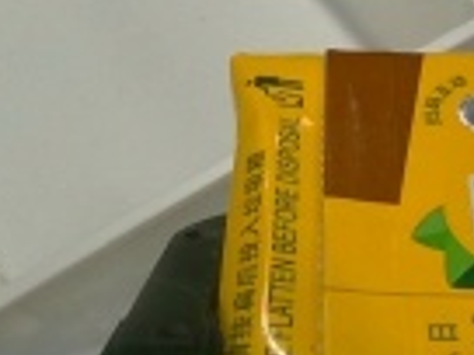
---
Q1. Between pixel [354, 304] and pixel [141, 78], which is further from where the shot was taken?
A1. pixel [141, 78]

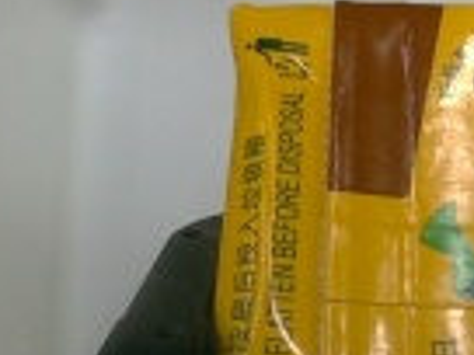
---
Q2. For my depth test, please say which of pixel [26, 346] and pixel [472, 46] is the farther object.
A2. pixel [26, 346]

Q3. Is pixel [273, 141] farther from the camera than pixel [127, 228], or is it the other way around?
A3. pixel [127, 228]

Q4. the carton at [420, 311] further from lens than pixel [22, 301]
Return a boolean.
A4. false

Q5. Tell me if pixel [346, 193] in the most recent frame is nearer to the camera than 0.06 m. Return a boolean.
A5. false

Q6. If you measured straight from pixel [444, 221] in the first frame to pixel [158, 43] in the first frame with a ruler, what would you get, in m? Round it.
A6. about 0.28 m

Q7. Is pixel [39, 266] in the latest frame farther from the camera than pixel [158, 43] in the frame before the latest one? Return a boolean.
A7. false

